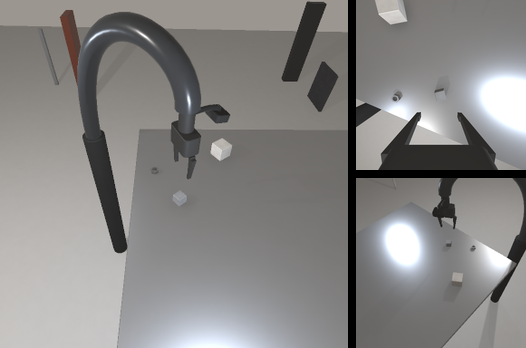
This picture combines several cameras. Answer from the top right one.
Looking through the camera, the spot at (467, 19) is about 26.9 centimetres away.
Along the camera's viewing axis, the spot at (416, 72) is 30.3 centimetres out.
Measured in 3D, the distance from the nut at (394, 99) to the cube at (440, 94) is 17.1 centimetres.
